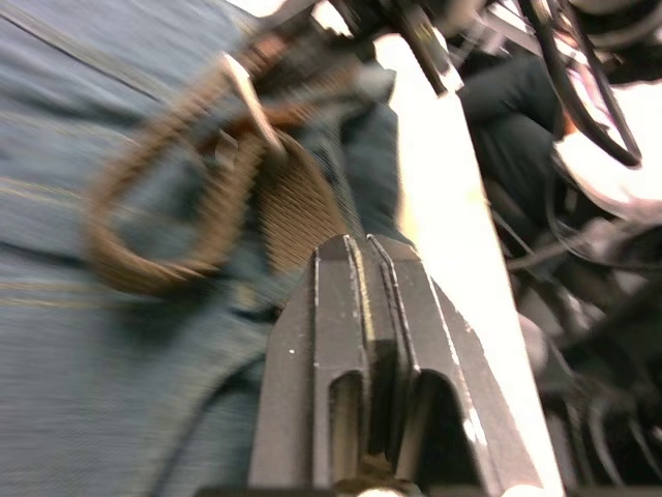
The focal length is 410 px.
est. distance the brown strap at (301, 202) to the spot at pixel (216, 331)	55 mm
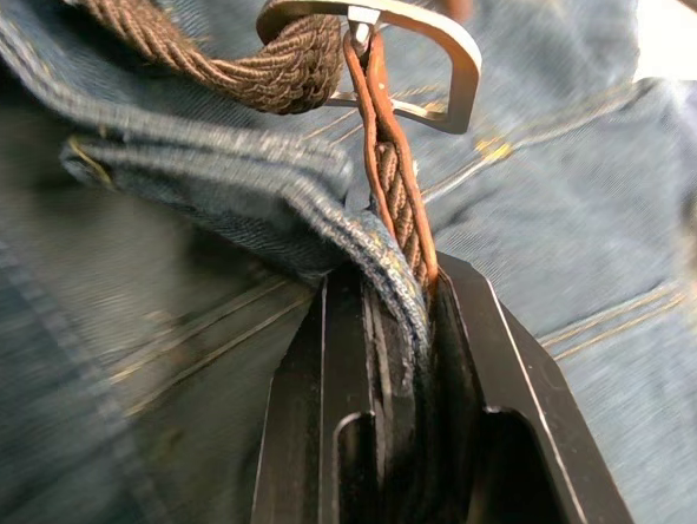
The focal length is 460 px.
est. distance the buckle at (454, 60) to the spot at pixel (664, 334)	166 mm
